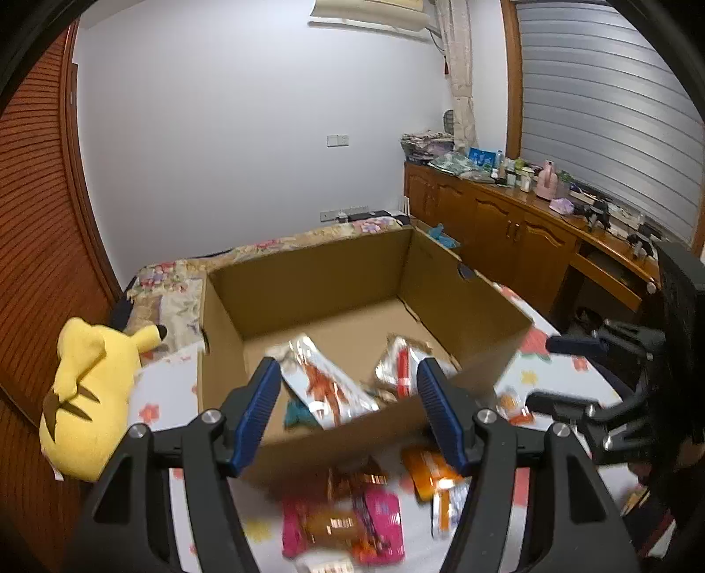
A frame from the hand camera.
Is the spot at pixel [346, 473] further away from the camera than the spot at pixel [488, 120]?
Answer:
no
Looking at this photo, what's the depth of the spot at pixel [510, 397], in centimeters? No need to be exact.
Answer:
27 centimeters
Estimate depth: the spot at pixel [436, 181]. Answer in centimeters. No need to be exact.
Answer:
180 centimeters
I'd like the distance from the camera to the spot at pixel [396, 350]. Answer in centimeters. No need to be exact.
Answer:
33 centimeters
